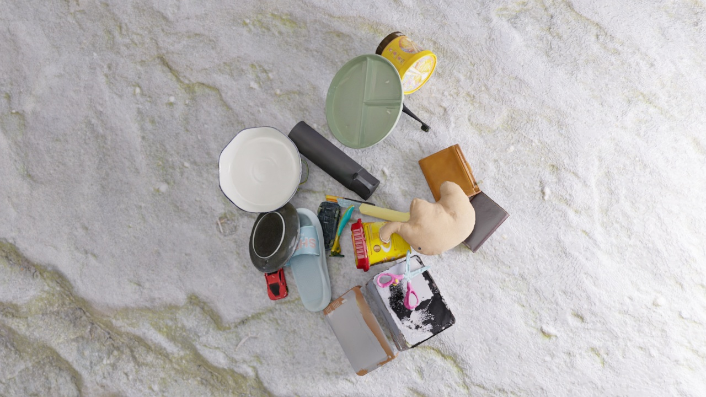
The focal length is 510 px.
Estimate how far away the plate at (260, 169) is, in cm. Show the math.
Opposite edges: (260, 126), (260, 213)
True size across the view ≈ 20.6 cm
Size in pixels = 213 − 126 = 87 px
Depth = focal length × true size ÷ size in pixels = 510 × 20.6 ÷ 87 = 120.8 cm
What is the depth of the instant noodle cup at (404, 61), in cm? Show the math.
Opposite edges: (388, 34), (424, 84)
True size across the view ≈ 15.0 cm
Size in pixels = √((424 − 388)² + (84 − 34)²) = 62 px
Depth = focal length × true size ÷ size in pixels = 510 × 15.0 ÷ 62 = 123.4 cm
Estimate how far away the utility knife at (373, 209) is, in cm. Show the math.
Opposite edges: (336, 202), (409, 218)
True size across the view ≈ 17.9 cm
Size in pixels = √((409 − 336)² + (218 − 202)²) = 75 px
Depth = focal length × true size ÷ size in pixels = 510 × 17.9 ÷ 75 = 121.7 cm
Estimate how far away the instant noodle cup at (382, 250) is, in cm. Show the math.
Opposite edges: (353, 247), (410, 247)
True size across the view ≈ 13.2 cm
Size in pixels = 410 − 353 = 57 px
Depth = focal length × true size ÷ size in pixels = 510 × 13.2 ÷ 57 = 118.1 cm
